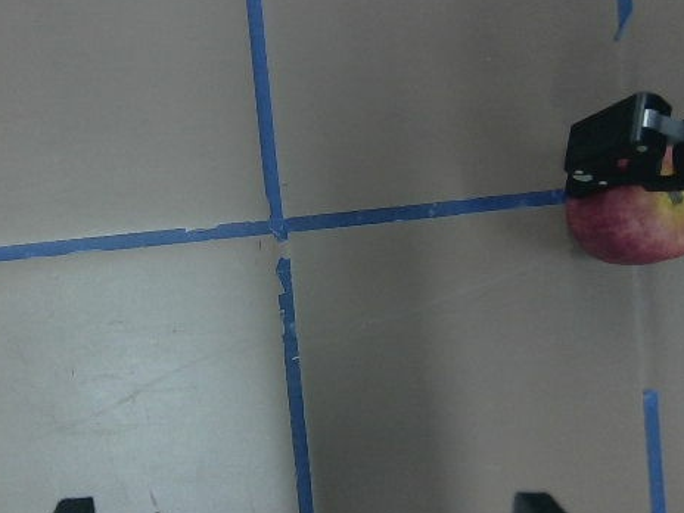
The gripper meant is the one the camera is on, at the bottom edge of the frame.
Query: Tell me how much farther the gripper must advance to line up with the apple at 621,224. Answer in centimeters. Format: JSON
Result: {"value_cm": 25.1}
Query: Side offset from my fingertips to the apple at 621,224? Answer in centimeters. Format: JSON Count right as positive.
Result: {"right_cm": 20.6}
